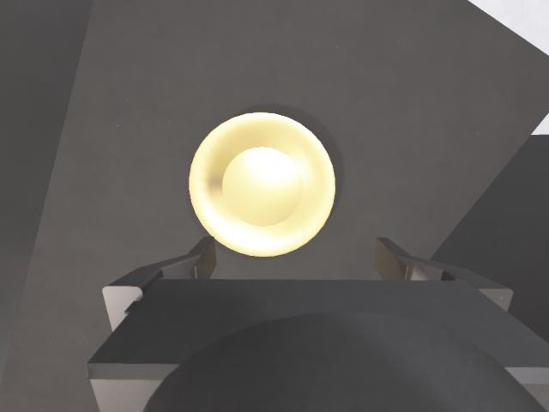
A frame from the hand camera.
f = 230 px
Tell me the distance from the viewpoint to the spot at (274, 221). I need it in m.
0.400 metres, roughly.
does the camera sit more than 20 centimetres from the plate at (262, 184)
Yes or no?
Yes.
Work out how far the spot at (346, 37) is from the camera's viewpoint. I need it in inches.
About 12.8 inches from the camera.
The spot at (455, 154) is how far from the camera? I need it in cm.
36.4 centimetres.
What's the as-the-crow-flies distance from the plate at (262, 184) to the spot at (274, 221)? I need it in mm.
They're about 67 millimetres apart.
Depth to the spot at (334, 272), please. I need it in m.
Depth: 0.429 metres.
